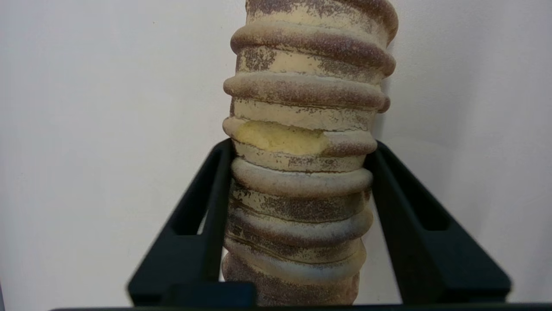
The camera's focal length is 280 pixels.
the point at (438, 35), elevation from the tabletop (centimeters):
0.0
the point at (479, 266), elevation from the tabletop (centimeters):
6.9
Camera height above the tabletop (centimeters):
14.1
